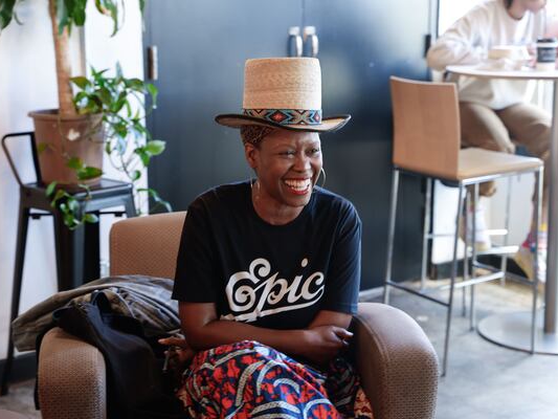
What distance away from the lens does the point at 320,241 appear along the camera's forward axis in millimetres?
2035

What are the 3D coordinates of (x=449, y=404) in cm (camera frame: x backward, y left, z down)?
(-314, -60, 69)

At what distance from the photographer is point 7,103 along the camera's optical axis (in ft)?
10.0

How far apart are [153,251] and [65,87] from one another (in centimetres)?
94

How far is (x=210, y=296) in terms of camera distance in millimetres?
1967

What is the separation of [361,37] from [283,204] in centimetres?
210

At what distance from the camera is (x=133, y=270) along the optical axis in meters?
2.25

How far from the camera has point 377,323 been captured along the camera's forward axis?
6.41 ft

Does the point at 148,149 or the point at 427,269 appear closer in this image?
the point at 148,149

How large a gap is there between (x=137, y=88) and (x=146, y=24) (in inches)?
18.0

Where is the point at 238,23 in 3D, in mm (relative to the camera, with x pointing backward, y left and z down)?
(-3522, 161, -735)

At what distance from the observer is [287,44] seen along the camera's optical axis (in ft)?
12.1

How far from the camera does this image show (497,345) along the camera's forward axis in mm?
3678

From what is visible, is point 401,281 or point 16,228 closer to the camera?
point 16,228

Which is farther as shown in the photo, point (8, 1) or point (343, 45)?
point (343, 45)

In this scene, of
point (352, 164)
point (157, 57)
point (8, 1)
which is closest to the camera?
point (8, 1)

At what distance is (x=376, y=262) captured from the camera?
4252 mm

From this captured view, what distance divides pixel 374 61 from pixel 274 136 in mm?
2170

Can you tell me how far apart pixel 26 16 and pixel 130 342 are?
153cm

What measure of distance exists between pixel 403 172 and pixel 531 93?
115 centimetres

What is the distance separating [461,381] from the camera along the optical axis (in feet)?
10.9

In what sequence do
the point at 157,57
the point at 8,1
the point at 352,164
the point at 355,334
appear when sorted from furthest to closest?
1. the point at 352,164
2. the point at 157,57
3. the point at 8,1
4. the point at 355,334

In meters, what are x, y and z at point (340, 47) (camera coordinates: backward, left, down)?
(-3.88, -0.27, -0.70)
